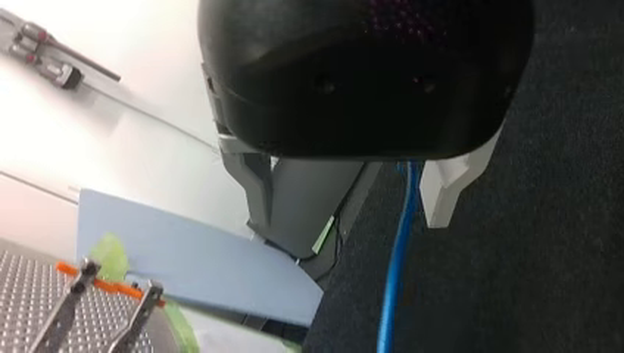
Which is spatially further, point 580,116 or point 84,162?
point 84,162

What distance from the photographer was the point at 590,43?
0.779 m

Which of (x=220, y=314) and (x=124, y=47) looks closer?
(x=220, y=314)

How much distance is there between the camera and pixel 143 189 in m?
1.289

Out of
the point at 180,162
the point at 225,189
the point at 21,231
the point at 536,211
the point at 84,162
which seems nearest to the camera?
the point at 536,211

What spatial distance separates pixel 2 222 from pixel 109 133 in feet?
1.101

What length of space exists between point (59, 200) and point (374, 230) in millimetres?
824

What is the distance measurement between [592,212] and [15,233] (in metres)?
1.232

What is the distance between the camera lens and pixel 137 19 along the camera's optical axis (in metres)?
1.203

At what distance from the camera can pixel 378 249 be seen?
863 mm

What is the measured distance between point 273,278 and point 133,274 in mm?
412

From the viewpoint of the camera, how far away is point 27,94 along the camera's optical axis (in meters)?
1.094

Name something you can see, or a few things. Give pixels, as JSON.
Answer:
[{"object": "blue cable", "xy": [396, 280]}]

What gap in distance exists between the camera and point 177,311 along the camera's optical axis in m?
0.754

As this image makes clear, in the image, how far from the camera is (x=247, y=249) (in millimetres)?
1334

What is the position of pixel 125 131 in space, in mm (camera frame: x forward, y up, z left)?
(1241, 163, 529)

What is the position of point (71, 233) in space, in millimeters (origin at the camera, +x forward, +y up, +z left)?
(1183, -113, 647)

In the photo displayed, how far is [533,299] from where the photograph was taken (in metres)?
0.700
